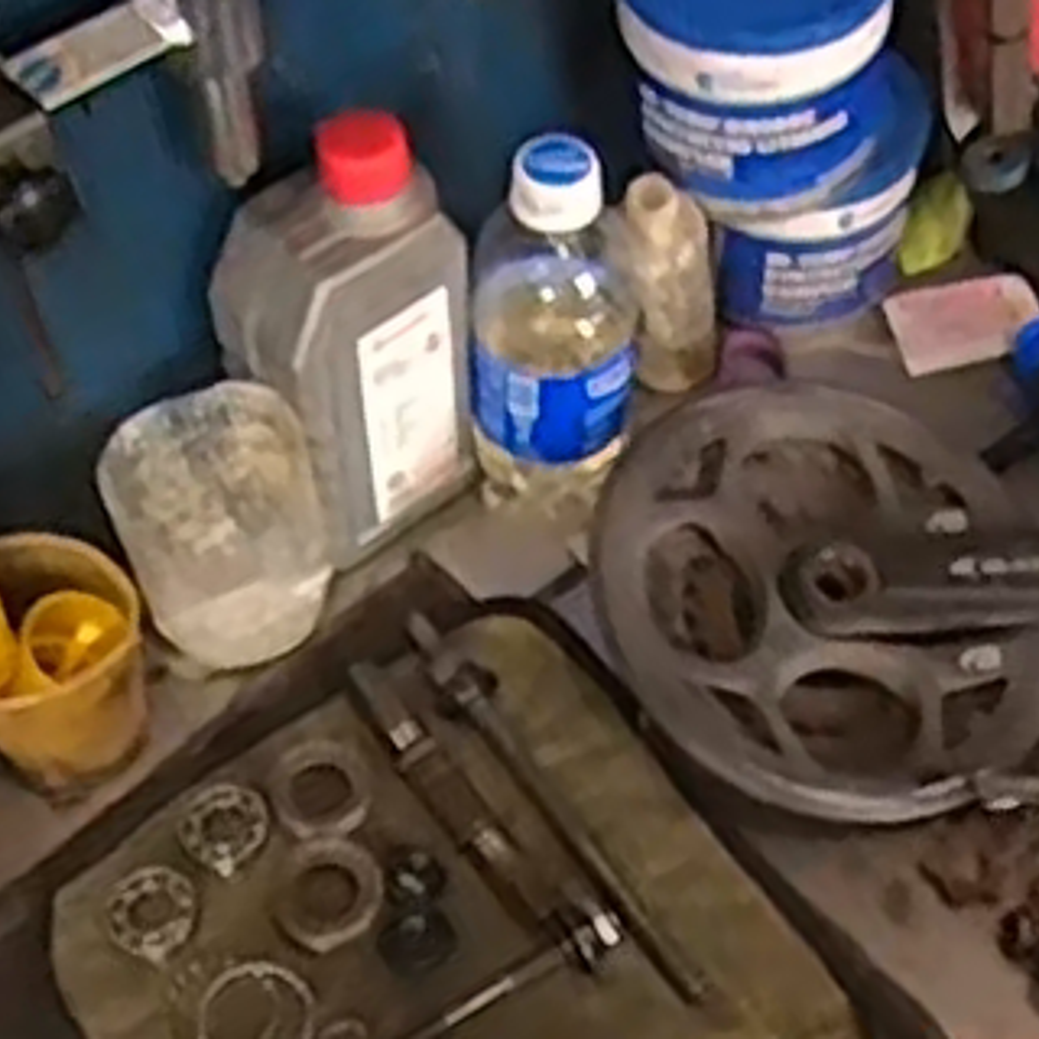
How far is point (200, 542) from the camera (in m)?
0.65
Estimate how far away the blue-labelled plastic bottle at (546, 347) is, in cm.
70.0
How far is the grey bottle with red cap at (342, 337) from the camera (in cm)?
67.7
